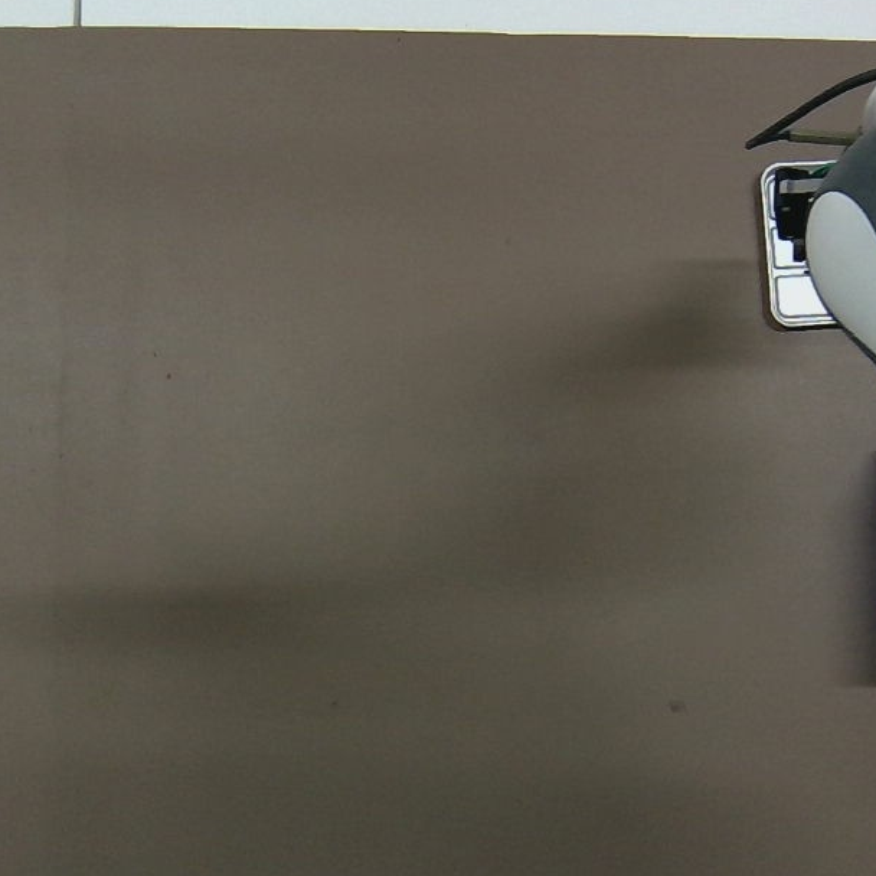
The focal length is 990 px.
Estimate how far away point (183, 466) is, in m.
0.850
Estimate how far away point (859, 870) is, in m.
0.826
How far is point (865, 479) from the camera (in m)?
0.850
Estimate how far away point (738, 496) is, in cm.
84.9
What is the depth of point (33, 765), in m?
0.818
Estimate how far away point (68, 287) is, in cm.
86.0
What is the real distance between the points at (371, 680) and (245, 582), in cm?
13.6
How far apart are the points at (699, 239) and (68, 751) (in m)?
0.695
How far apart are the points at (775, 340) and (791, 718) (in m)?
0.326
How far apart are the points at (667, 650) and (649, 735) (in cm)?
7.3
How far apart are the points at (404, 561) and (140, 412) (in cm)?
26.2
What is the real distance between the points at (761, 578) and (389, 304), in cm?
40.1
